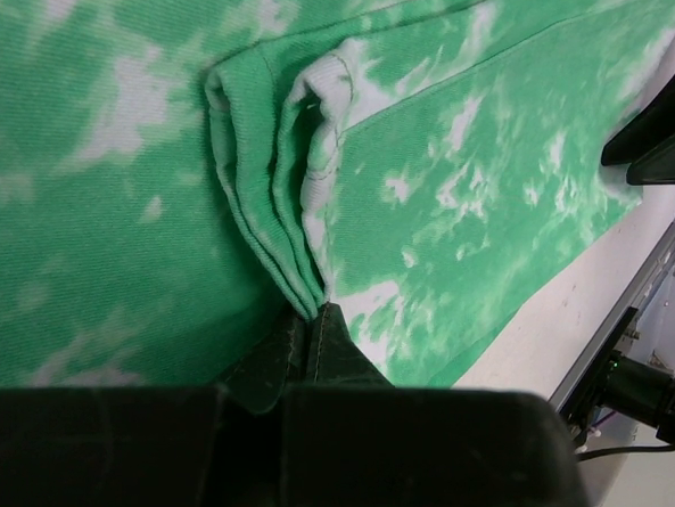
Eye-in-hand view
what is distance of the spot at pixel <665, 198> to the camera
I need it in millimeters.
523
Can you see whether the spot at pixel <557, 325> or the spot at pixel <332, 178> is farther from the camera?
spot at pixel <557, 325>
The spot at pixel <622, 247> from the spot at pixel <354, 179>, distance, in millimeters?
418
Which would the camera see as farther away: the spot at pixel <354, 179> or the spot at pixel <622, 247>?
spot at pixel <622, 247>
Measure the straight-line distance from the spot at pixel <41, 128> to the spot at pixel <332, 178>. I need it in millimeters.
67
